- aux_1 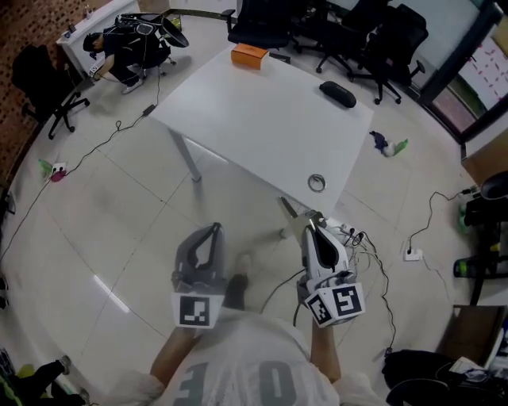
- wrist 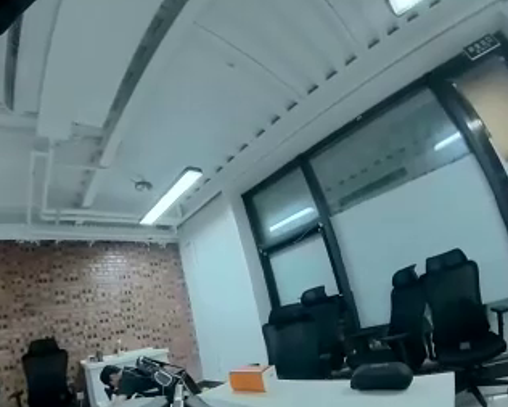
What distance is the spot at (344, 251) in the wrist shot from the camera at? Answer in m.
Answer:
2.61 metres.
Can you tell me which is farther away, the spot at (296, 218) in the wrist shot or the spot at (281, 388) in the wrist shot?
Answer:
The spot at (296, 218) in the wrist shot.
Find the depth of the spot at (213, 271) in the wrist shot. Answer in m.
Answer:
3.36 metres.
